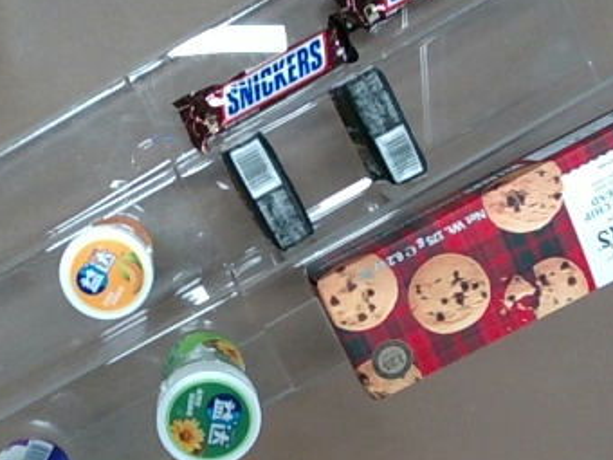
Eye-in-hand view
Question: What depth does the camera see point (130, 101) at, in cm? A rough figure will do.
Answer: Approx. 54 centimetres.

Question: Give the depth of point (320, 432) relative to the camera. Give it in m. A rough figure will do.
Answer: Approx. 0.60 metres.

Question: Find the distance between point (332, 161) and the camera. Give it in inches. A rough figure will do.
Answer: Approx. 23 inches.

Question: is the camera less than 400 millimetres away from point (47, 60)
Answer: Nope.

